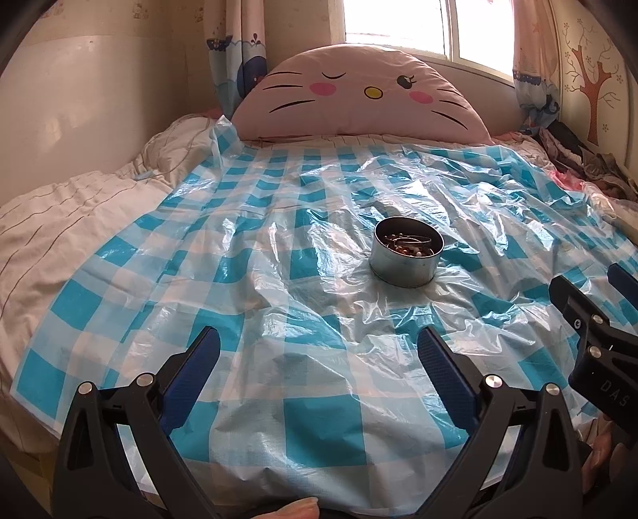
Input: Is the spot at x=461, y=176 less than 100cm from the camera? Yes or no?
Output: yes
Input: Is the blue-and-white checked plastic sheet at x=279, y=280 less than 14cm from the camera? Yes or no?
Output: no
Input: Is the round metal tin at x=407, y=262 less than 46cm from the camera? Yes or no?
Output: yes
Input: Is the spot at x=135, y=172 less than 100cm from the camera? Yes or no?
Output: yes
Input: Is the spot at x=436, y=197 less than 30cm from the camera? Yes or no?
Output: no
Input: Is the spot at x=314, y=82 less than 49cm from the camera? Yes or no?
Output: no
